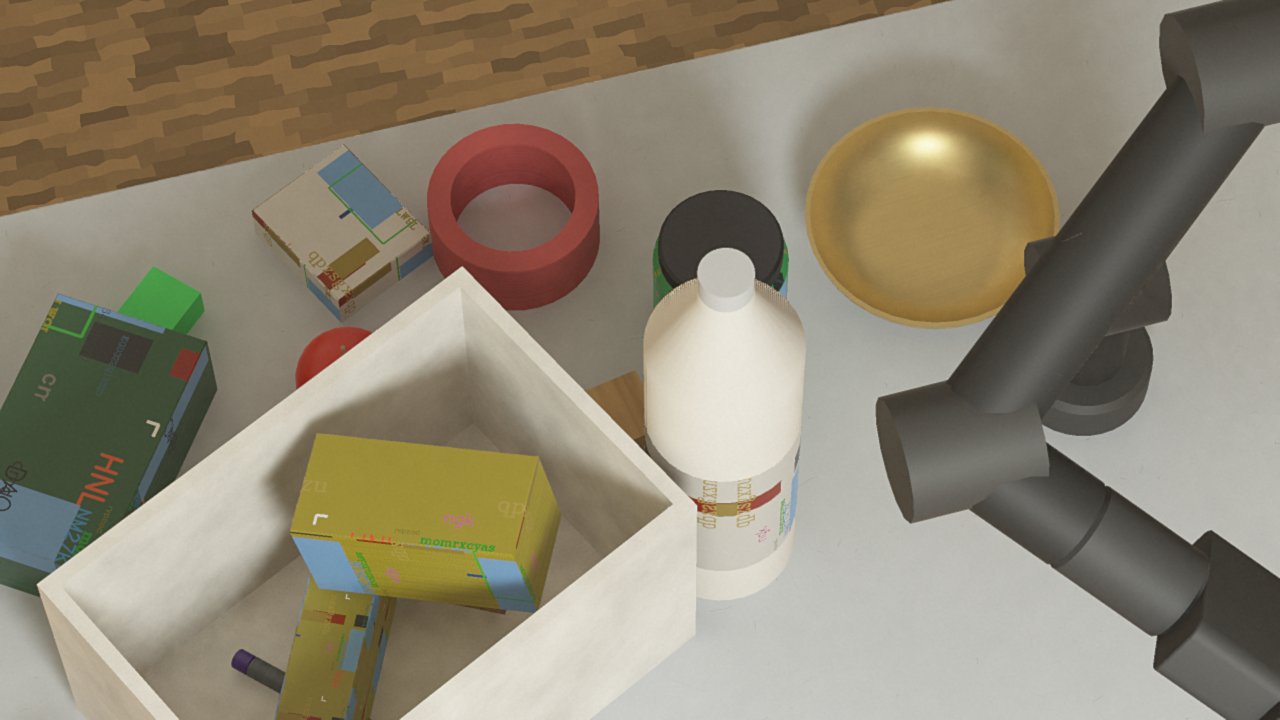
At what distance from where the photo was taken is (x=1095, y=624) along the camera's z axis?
234.1 centimetres

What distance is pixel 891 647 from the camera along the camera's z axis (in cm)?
233.5

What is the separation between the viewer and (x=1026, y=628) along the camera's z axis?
7.678 ft

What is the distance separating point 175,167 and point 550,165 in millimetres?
1086

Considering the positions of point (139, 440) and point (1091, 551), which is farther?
point (139, 440)

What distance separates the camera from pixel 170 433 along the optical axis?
2.349 meters

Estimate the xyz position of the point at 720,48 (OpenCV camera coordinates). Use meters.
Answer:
(0.071, -0.275, 3.535)

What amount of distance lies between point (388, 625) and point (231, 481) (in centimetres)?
15.5

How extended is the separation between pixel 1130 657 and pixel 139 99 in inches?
56.85

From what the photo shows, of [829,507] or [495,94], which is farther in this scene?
[495,94]

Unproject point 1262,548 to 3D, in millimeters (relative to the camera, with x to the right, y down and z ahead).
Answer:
(367, 111, 2363)

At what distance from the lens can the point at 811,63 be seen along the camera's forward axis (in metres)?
2.527

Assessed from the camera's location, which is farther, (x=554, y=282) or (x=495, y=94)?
(x=495, y=94)

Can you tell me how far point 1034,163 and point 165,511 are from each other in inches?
23.47

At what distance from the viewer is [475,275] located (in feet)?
7.925

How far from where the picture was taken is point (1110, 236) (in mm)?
1903

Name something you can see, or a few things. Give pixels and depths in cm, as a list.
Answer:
- bottle (729, 418): 214.8 cm

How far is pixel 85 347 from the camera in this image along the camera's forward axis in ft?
7.752
